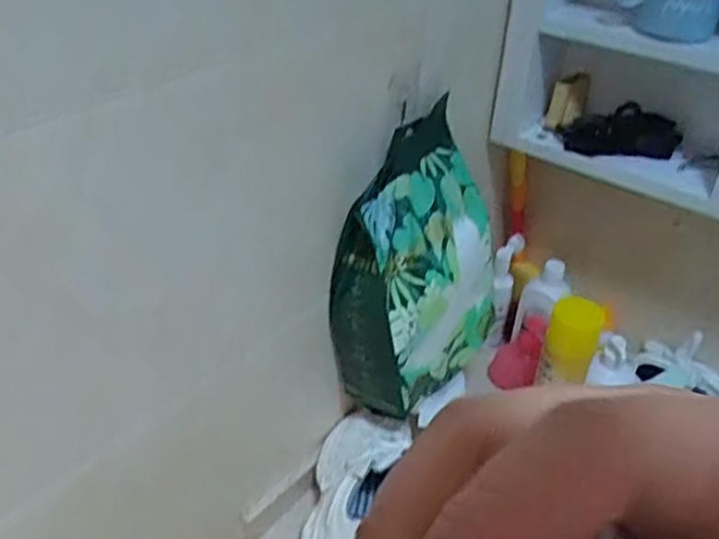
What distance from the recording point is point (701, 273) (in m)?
0.997

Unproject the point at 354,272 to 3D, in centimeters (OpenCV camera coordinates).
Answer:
(-0.5, 0.4, 76.3)

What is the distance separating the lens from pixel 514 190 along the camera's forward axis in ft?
3.266

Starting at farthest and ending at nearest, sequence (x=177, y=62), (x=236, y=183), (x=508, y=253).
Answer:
(x=508, y=253) > (x=236, y=183) > (x=177, y=62)

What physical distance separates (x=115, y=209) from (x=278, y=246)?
18.3 centimetres

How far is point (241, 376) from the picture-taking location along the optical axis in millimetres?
877

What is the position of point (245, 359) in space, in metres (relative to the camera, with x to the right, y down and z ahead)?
(-0.141, 0.112, 0.872)

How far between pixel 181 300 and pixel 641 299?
711 millimetres

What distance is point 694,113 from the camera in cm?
76.2

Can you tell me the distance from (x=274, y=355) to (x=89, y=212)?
28.0cm

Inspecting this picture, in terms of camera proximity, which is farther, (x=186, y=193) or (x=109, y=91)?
(x=186, y=193)

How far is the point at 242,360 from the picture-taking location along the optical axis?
2.853 ft

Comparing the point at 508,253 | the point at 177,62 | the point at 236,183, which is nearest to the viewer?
the point at 177,62

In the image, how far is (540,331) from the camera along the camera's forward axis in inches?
39.06

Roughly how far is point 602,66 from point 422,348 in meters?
0.357

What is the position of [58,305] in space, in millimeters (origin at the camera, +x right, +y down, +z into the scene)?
(-340, 40, 785)

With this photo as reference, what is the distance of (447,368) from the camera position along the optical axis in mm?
841

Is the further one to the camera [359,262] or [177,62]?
[359,262]

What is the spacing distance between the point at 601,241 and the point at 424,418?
1.183 ft

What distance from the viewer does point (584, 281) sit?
1.122 m

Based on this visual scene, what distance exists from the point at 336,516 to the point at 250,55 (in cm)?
49.4

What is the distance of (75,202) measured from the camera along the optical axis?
74.5cm
